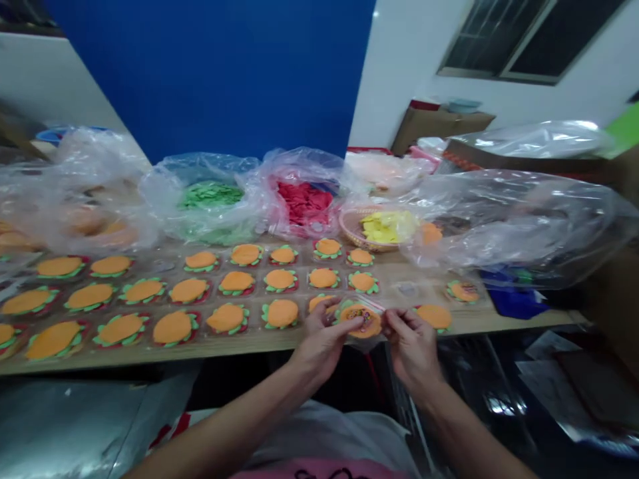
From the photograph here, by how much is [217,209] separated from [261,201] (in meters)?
0.08

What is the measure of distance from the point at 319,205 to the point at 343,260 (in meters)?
0.18

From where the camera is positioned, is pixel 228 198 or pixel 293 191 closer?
pixel 228 198

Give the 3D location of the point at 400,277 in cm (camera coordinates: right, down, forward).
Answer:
(15.4, 9.6, 39.5)

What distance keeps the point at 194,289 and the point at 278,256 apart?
14.8 cm

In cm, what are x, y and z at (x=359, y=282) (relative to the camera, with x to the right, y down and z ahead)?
(6.8, 9.7, 35.9)

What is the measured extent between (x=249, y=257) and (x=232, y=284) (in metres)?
0.06

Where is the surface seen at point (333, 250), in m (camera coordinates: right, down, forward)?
(0.024, 0.025, 0.375)

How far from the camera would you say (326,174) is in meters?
0.42

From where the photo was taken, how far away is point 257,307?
1.085ft

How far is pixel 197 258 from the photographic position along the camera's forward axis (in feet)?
1.17

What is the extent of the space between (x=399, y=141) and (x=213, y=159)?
0.71 meters

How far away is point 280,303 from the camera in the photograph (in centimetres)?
33.3

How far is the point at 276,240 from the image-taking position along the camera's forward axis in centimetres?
38.9

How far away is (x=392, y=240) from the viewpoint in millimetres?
417

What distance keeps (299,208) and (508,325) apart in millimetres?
450

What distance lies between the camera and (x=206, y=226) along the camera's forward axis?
365 millimetres

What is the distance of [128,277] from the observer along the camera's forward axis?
33.2 centimetres

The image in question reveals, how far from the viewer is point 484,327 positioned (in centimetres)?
31.5
